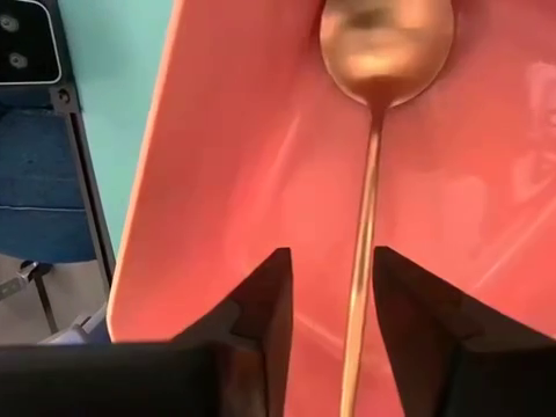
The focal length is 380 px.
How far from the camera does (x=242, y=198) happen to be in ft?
0.66

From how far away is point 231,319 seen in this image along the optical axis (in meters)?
0.07

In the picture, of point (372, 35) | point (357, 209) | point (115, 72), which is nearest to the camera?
point (372, 35)

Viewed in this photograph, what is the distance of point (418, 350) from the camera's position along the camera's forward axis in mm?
75

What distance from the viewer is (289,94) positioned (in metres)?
0.17

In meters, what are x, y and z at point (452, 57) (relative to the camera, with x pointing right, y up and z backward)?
(0.068, 0.059, -0.143)

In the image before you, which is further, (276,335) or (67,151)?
(67,151)

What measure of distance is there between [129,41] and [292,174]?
4.87 inches

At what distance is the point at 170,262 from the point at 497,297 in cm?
14.3

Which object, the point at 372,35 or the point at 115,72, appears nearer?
the point at 372,35

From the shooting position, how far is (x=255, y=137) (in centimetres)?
17.9

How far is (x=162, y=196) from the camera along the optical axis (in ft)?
0.48

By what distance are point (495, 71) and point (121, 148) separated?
21.4 cm

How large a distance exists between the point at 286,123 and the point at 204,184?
0.05 metres

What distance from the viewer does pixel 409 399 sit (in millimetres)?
81

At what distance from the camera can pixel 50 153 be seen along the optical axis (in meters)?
0.46

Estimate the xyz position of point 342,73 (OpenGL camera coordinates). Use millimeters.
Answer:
(24, 51, -141)
